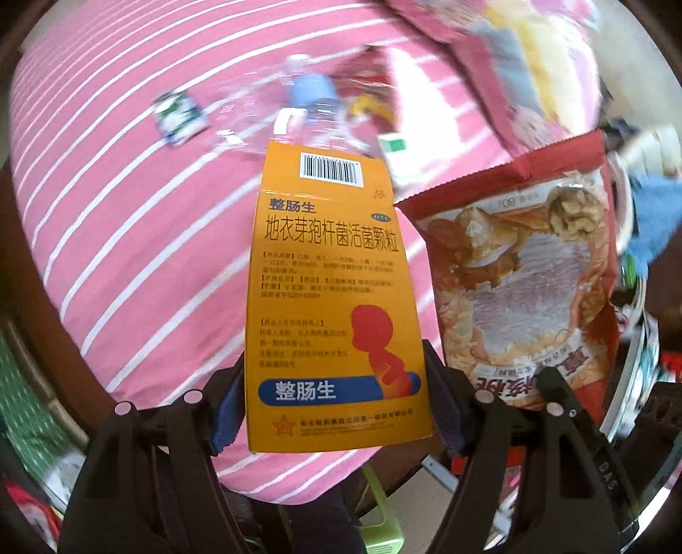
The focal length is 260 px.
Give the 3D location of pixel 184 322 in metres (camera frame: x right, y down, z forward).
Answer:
(-0.182, 0.052, 0.268)

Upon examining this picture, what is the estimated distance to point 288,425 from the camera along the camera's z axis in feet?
0.26

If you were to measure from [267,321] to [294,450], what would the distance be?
0.05m

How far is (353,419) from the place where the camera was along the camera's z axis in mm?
86

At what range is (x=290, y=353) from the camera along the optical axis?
91 mm

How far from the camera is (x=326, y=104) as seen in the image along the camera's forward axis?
28.8 centimetres

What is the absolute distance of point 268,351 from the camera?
89 mm

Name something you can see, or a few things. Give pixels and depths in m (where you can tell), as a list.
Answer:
- orange medicine box (333, 298): 0.103 m
- snack bag (524, 298)
- small green-and-white packet (177, 116): 0.254 m
- pink striped bed (127, 222): 0.243 m
- green-and-white box (396, 149): 0.318 m
- blue cap (310, 93): 0.277 m

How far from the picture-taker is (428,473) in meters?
0.89

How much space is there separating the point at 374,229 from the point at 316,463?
0.37 meters

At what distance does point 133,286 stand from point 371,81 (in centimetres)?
41.3

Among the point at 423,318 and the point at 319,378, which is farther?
the point at 423,318

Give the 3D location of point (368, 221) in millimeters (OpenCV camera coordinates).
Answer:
(14, -27, 123)

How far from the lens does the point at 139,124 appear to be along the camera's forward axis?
9.34 inches

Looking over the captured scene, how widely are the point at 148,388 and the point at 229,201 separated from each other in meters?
0.26

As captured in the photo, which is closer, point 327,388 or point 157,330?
point 327,388

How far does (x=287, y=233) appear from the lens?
0.11 metres
